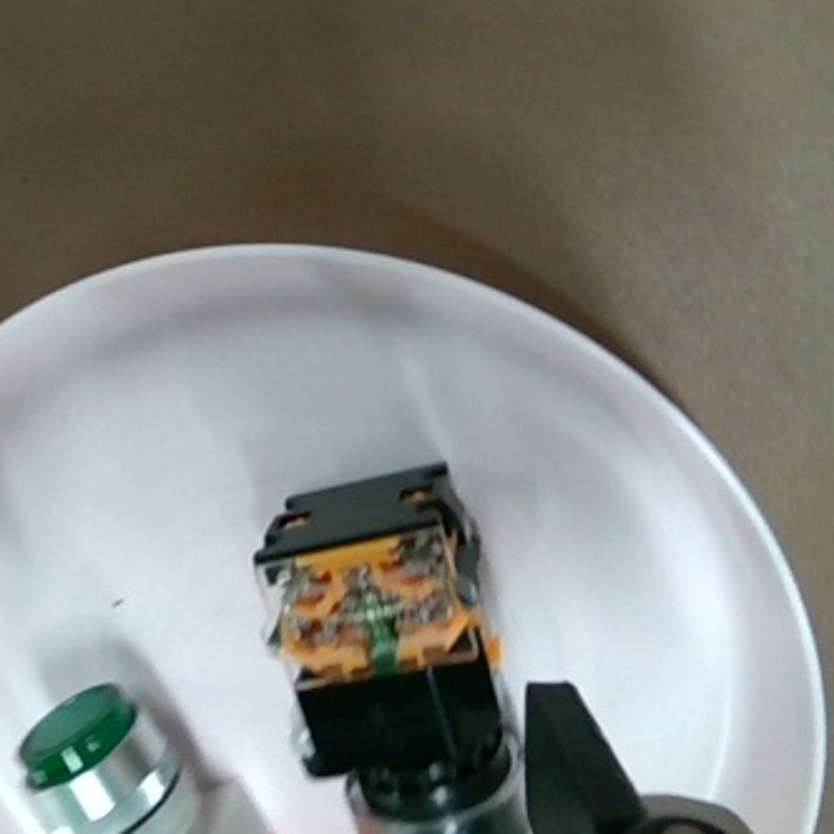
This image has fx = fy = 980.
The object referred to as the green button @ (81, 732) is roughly 0.8 in long.
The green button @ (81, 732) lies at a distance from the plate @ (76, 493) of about 1.7 in.
